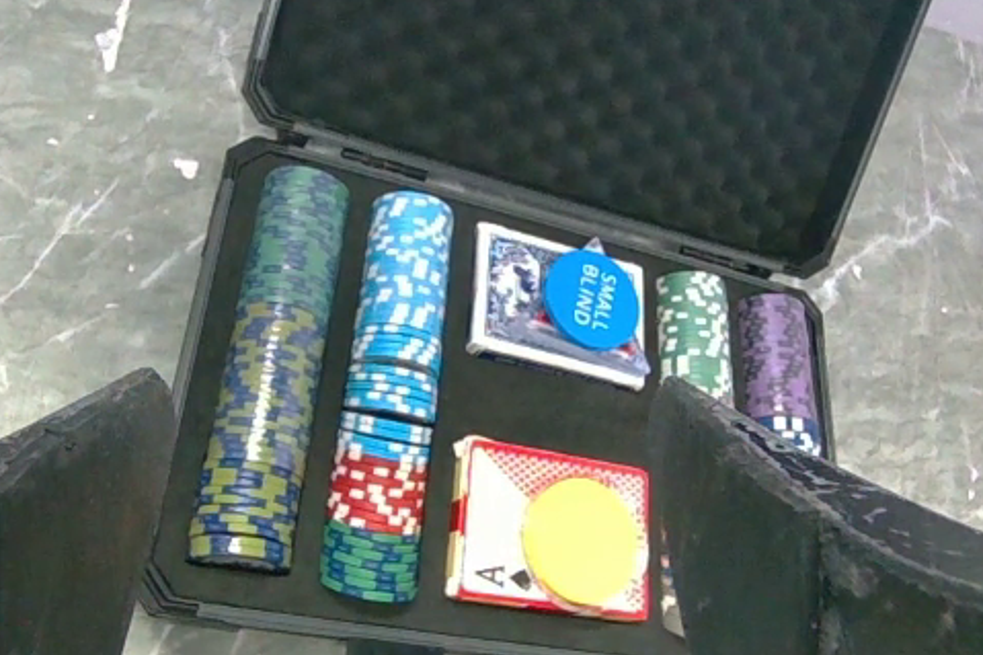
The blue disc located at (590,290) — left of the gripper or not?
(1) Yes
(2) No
(2) No
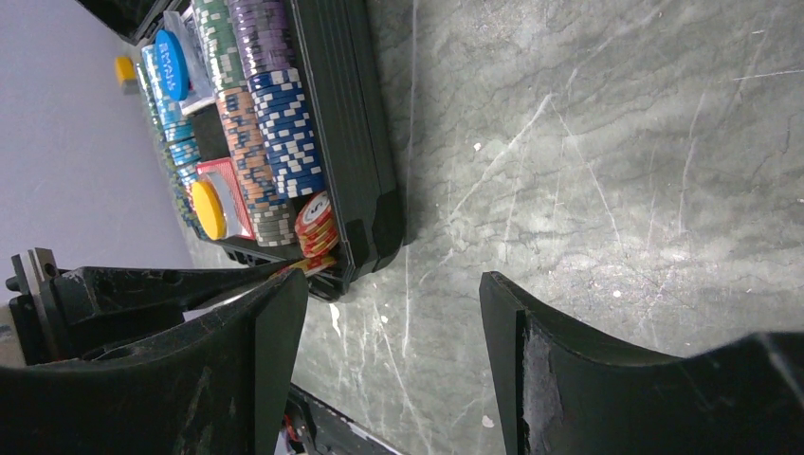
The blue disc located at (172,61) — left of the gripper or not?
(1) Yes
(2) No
(1) Yes
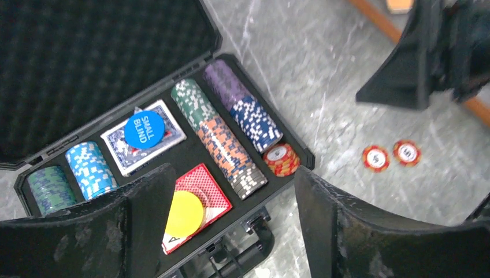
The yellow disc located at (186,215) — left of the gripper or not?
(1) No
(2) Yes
(2) Yes
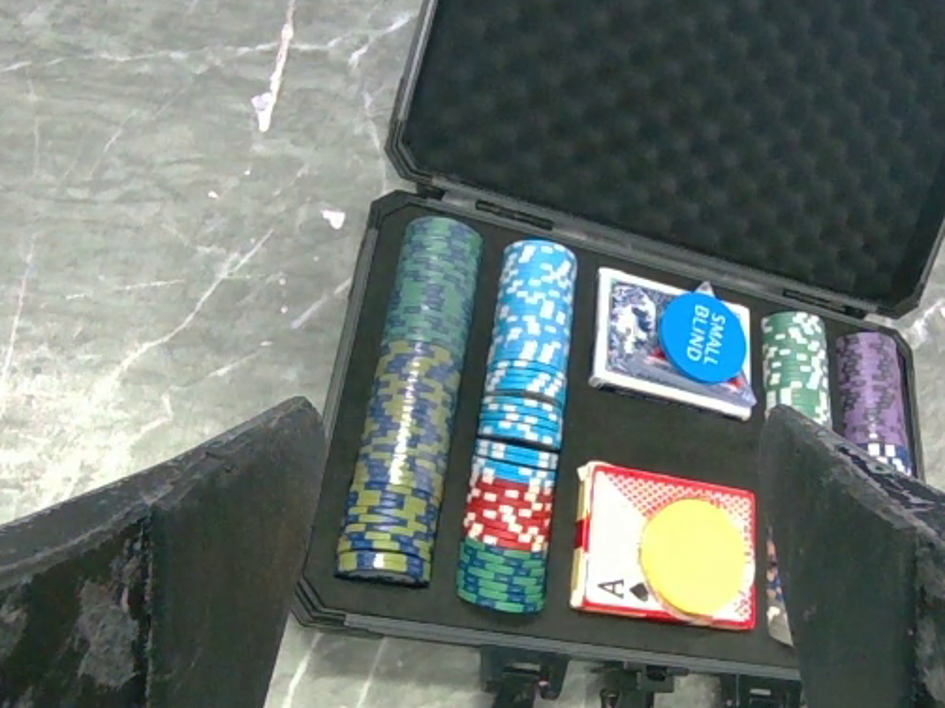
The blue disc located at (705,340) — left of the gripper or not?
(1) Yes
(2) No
(2) No
